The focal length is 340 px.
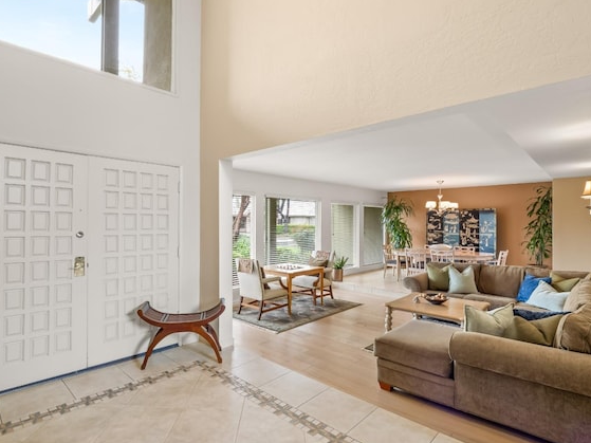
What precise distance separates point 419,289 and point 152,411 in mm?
4393

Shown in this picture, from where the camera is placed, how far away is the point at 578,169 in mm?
4858

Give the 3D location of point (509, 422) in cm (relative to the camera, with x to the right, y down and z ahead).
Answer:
(143, 135, 228)

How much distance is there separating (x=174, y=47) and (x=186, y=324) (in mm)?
3019

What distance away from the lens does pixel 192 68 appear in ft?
13.0

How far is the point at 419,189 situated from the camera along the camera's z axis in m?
9.97

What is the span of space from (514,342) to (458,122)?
7.85 feet

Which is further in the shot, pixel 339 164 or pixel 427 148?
pixel 339 164

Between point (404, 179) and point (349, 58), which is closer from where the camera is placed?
point (349, 58)

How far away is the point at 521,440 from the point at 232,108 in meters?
3.72

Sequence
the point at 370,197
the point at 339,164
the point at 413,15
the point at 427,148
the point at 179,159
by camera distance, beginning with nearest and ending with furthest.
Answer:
1. the point at 413,15
2. the point at 179,159
3. the point at 427,148
4. the point at 339,164
5. the point at 370,197

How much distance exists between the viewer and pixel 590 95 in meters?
2.14

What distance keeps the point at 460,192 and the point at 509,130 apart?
7027 mm

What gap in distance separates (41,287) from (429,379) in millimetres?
3296

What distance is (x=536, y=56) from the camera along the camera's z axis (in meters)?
1.86

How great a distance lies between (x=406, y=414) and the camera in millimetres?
2523

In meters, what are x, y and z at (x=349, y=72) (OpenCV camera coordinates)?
(0.42, -1.16, 2.67)

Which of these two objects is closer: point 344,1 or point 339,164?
point 344,1

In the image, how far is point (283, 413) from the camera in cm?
249

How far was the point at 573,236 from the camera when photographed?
563cm

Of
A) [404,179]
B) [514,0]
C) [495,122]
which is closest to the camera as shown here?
[514,0]

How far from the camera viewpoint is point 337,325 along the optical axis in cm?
482

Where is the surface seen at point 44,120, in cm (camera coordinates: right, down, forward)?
(-215, -87, 290)
